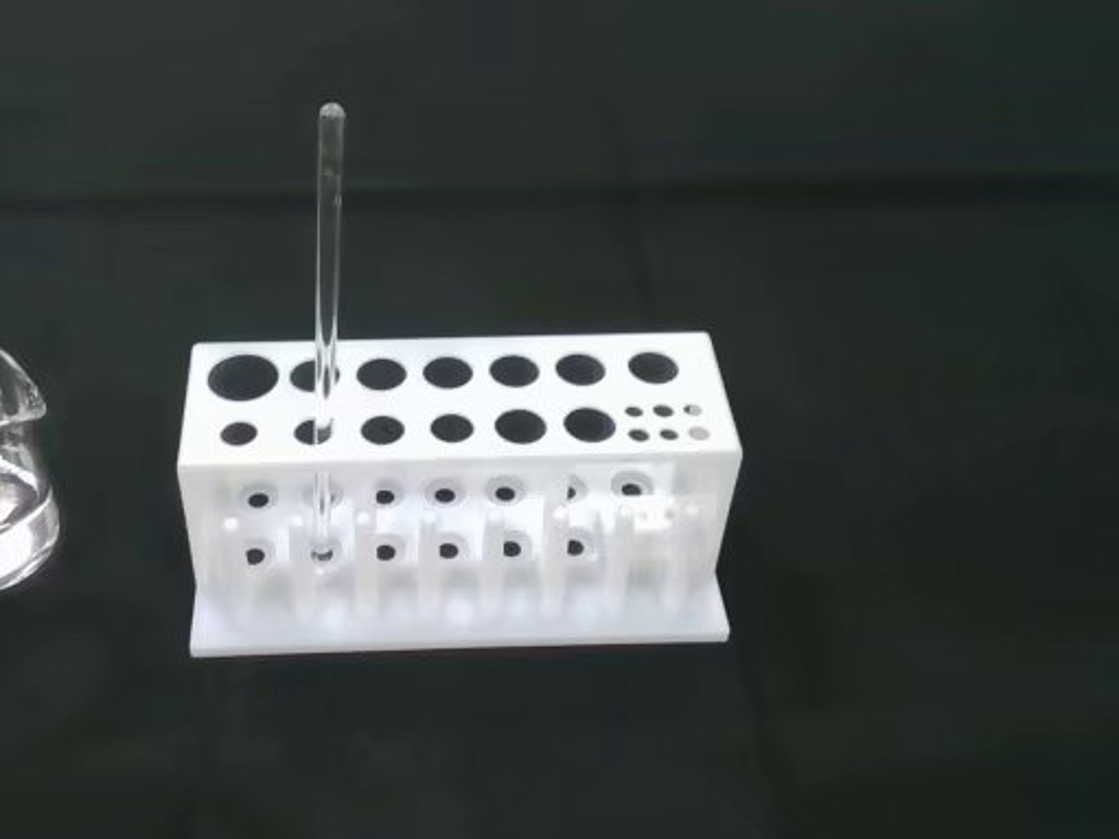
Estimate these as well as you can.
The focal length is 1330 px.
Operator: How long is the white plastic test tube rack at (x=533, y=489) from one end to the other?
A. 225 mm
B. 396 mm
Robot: A. 225 mm
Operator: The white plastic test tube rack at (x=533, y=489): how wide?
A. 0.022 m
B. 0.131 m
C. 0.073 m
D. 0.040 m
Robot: B. 0.131 m
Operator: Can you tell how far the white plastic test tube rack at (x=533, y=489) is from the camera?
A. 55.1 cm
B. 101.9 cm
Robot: A. 55.1 cm
